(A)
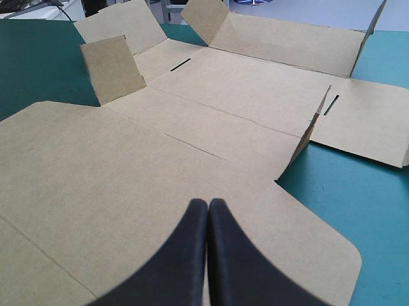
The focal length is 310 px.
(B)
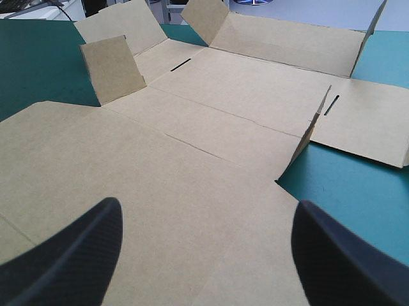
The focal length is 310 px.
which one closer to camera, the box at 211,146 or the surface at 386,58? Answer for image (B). the box at 211,146
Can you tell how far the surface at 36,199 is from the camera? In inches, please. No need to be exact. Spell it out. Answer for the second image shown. thirteen inches
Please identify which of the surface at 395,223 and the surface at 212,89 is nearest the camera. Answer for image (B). the surface at 395,223
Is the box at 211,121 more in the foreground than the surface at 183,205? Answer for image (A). no
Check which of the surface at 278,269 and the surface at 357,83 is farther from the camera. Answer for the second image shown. the surface at 357,83
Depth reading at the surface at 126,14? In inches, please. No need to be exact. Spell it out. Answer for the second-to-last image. twenty-five inches
